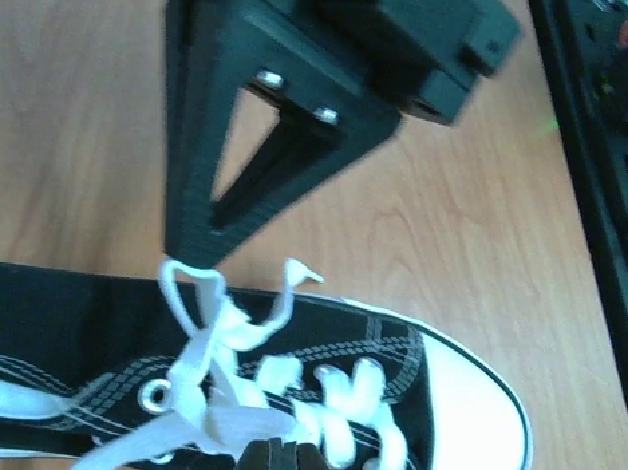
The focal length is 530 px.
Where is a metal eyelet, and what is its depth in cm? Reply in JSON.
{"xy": [154, 395], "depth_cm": 16.1}
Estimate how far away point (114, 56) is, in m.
0.253
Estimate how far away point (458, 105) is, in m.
0.140
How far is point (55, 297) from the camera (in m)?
0.178
